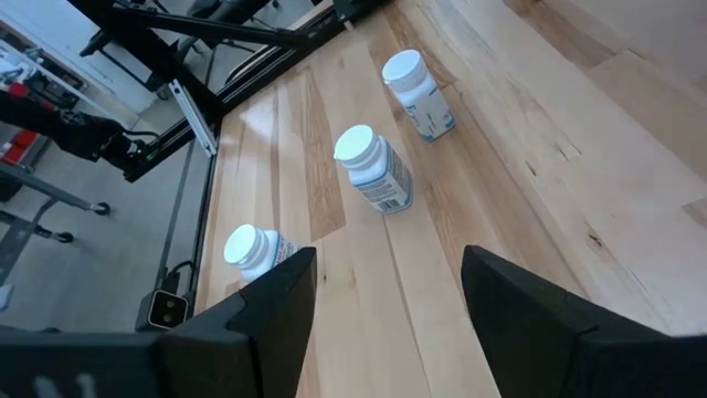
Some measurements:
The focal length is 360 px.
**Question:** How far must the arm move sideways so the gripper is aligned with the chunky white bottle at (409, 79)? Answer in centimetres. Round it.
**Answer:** 4 cm to the right

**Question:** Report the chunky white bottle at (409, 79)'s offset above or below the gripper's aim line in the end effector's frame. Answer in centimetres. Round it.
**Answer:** 5 cm up

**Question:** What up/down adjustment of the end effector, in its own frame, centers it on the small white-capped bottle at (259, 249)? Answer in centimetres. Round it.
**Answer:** 10 cm down

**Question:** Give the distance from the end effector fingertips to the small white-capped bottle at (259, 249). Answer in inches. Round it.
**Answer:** Roughly 9 in

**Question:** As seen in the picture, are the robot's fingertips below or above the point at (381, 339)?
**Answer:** Above

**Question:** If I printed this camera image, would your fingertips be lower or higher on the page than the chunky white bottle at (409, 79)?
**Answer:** Lower

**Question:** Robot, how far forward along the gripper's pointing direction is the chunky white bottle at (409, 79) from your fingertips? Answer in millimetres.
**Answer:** Roughly 253 mm

